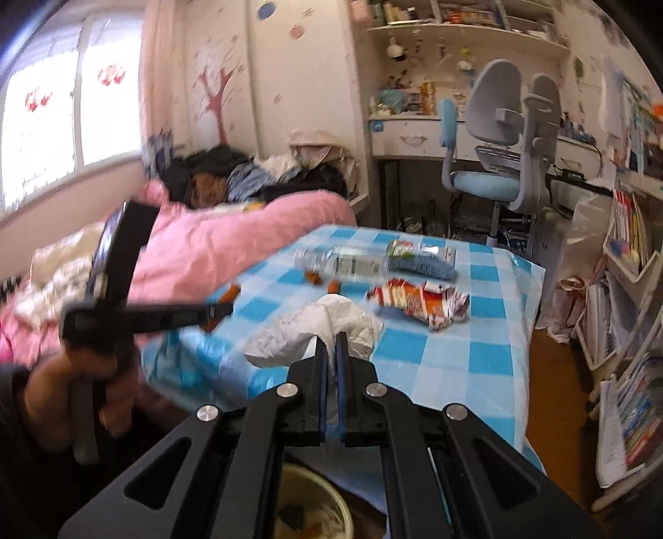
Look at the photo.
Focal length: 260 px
From the lens, pixel (410, 112) is about 1.181 metres away.
A straight line from pixel (480, 349) to pixel (463, 157) would be 1.026 metres long.
Between pixel (410, 112) and pixel (317, 216), the distance is 1.001 metres.
How much farther pixel (463, 157) is than pixel (448, 124) from the camera: 0.290 metres.
Measured from the camera, pixel (360, 135) is 1.056 metres away.
